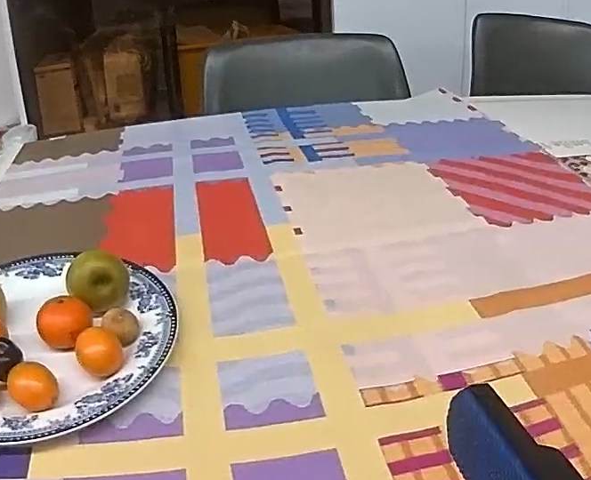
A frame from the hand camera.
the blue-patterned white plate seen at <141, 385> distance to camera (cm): 31.9
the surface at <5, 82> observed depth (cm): 154.2
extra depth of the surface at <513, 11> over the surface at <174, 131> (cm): 60.9
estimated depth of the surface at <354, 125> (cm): 78.4
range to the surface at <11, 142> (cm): 131.3
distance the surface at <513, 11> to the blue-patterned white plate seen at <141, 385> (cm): 149.3
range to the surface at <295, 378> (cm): 34.7
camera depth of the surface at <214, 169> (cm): 64.9
